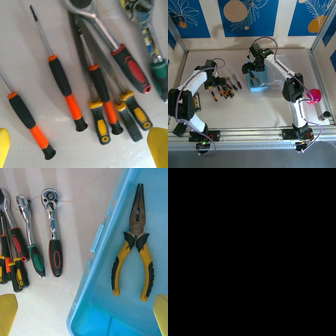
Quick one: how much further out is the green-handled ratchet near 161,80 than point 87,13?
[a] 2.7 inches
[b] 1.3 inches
b
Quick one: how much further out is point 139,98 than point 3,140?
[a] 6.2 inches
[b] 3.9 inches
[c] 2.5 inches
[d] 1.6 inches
b
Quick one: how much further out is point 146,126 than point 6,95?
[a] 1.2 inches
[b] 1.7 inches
a
